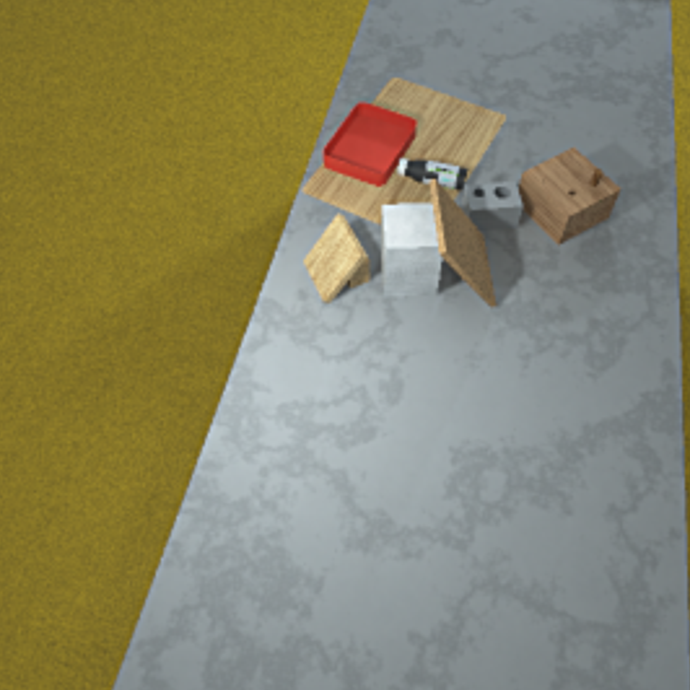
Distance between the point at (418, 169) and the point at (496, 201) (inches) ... 6.3 in
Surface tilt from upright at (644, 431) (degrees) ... 90°
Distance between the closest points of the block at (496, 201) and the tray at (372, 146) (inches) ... 5.7 in
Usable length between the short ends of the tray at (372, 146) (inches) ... 6.4 in
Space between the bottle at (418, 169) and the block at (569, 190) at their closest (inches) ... 3.8 in
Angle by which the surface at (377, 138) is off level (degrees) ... 0°
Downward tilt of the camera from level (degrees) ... 59°
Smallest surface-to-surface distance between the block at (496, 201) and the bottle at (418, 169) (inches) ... 1.0 in
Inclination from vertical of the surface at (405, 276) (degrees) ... 0°
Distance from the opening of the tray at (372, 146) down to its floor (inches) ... 1.2 in
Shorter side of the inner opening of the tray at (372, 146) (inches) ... 5.0 in
